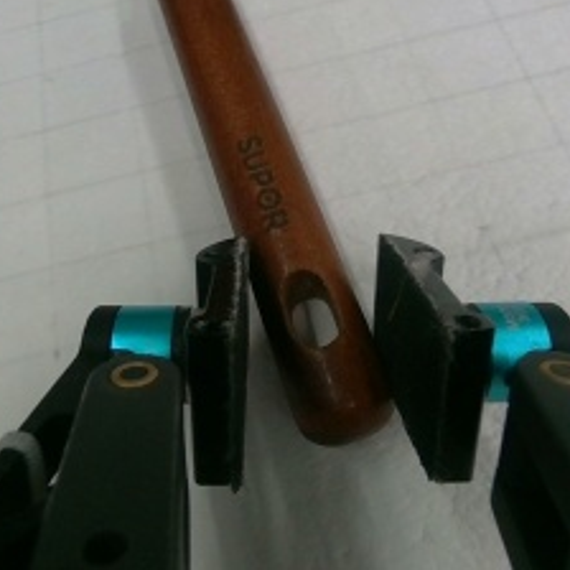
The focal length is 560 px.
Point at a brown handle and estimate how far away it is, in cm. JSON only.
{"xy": [337, 395], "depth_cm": 8.4}
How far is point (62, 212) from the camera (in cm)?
13.1
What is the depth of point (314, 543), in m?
0.098
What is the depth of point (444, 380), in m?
0.069
